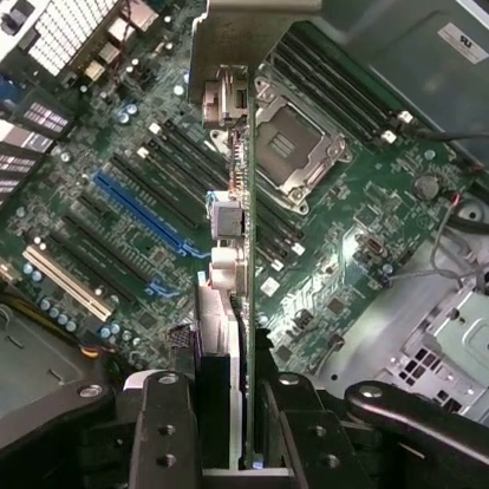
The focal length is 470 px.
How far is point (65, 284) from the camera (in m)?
0.372
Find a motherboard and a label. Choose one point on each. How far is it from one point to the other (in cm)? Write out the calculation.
Motherboard: pixel (103, 240), depth ≈ 37.8 cm
Label: pixel (449, 33), depth ≈ 27.6 cm
Difference in the image plane ≈ 26.1 cm
Depth difference = 37.8 - 27.6 = 10.2 cm
Distance = √(difference in the image plane² + depth difference²) = √(26.1² + 10.2²) = 28.0 cm
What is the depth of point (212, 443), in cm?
11.8
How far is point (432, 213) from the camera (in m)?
0.387
